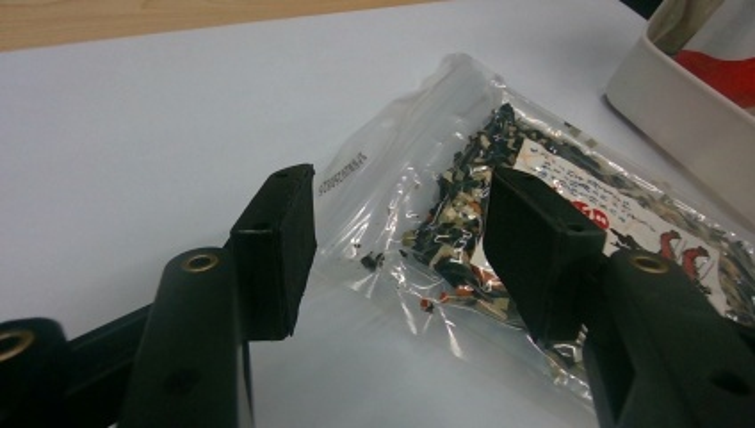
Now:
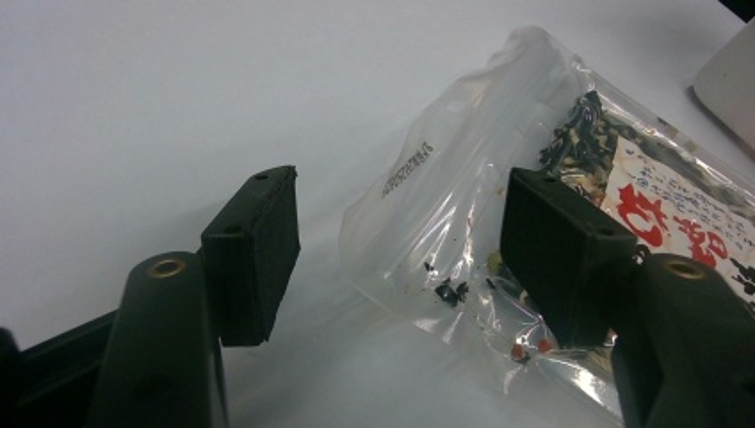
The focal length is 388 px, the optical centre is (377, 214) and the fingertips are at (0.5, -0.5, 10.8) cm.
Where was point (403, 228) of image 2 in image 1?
[338, 217]
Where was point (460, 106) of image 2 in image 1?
[392, 122]
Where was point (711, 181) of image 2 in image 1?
[606, 170]
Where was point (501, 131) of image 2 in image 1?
[422, 140]
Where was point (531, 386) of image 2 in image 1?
[438, 329]
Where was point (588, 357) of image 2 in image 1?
[478, 303]
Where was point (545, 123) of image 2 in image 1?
[462, 132]
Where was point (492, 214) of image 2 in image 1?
[411, 205]
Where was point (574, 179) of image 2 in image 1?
[480, 173]
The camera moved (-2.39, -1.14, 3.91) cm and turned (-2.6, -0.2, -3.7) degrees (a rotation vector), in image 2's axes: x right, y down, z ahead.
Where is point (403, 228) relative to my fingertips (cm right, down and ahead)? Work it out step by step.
In image 1: (338, 217)
Lens distortion: small
Corrected for the turn = (338, 217) rotated by (2.6, 0.2, 3.7) degrees = (340, 197)
Disparity in x = 340 - 403 = -63 px
Pixels from centre = 340 - 377 = -37 px
Depth = (focal length * move right - pixels from centre * move ahead) / disparity = (388 * (-2.39) - (-37) * 3.91) / (-63) = (-927.32 - (-144.67)) / (-63) = -782.65 / (-63) = 12.4 cm
Right of the camera = (x - centre x) * depth / focal length = (403 - 377) * 12.4 / 388 = 0.8 cm
Down from the camera = (y - centre y) * depth / focal length = (228 - 214) * 12.4 / 388 = 0.4 cm
From the fingertips = (right, down, depth) - fingertips = (0.8, 0.4, 12.4) - (0.5, -0.5, 10.8) = (0.3, 0.9, 1.6) cm
Between the fingers? maybe
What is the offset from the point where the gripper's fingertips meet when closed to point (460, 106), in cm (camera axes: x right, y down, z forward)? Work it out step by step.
In image 1: (392, 122)
Lens distortion: small
Corrected for the turn = (392, 122) rotated by (2.6, 0.2, 3.7) degrees = (400, 104)
Disparity in x = 400 - 460 = -60 px
Pixels from centre = 400 - 377 = 23 px
Depth = (focal length * move right - pixels from centre * move ahead) / disparity = (388 * (-2.39) - 23 * 3.91) / (-60) = (-927.32 - 89.93) / (-60) = -1017.25 / (-60) = 17.0 cm
Right of the camera = (x - centre x) * depth / focal length = (460 - 377) * 17.0 / 388 = 3.6 cm
Down from the camera = (y - centre y) * depth / focal length = (106 - 214) * 17.0 / 388 = -4.7 cm
From the fingertips = (right, down, depth) - fingertips = (3.6, -4.7, 17.0) - (0.5, -0.5, 10.8) = (3.1, -4.2, 6.2) cm
Between the fingers? no
